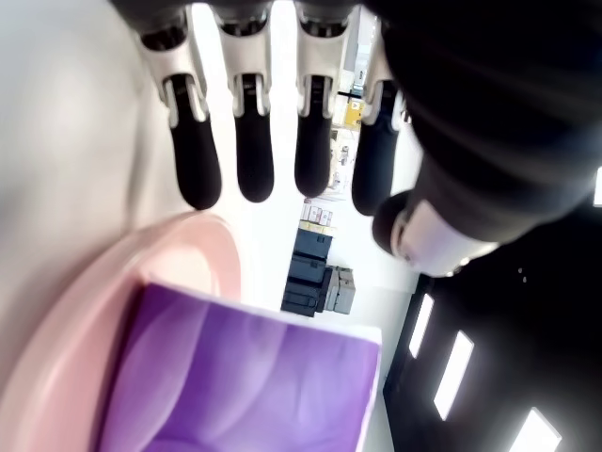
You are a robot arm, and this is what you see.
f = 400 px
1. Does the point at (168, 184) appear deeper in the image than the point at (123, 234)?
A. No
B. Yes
B
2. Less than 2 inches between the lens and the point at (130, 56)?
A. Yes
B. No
B
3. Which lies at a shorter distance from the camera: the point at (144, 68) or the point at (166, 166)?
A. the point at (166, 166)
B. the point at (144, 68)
B
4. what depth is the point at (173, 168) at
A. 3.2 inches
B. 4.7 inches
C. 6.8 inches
B
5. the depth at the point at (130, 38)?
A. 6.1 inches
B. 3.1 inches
B
